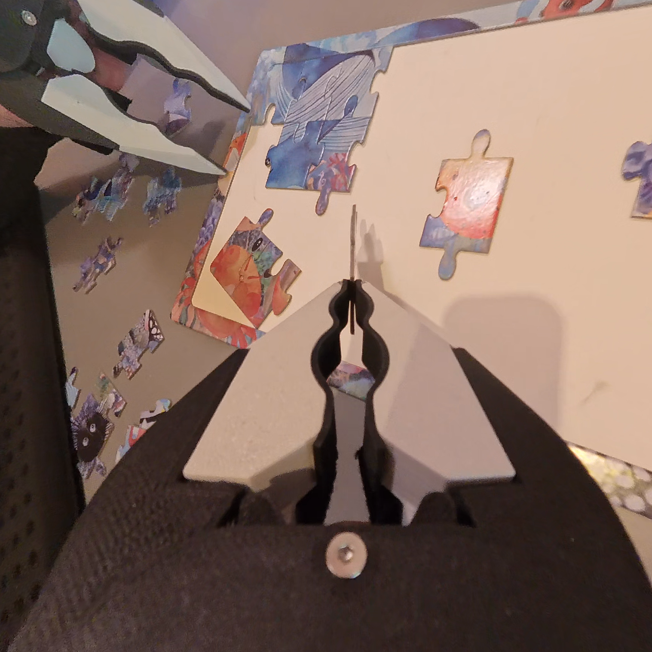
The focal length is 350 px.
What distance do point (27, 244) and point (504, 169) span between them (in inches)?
18.14

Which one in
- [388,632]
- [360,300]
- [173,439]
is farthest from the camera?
[360,300]

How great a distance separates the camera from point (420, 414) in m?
0.075

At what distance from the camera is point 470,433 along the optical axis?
0.071 m

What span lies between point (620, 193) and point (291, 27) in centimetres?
25.3

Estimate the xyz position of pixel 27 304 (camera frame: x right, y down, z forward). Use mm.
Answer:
(-281, -22, 352)

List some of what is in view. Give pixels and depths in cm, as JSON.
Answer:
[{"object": "black perforated panel", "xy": [22, 350], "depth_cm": 32.9}, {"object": "puzzle tray", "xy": [540, 371], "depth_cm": 13.6}]

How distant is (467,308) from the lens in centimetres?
15.6

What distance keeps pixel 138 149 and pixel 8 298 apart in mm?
250

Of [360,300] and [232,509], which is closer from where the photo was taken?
[232,509]

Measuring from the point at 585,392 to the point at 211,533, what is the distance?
5.46 inches

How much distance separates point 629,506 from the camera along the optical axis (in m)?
0.116

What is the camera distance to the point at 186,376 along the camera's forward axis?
0.812 ft

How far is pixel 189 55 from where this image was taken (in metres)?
0.219

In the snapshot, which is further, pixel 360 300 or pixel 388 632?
pixel 360 300

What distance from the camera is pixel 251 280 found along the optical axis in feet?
0.756

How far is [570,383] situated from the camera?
13.0 centimetres

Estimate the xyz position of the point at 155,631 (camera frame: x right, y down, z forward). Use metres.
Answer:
(-0.020, 0.037, 0.045)
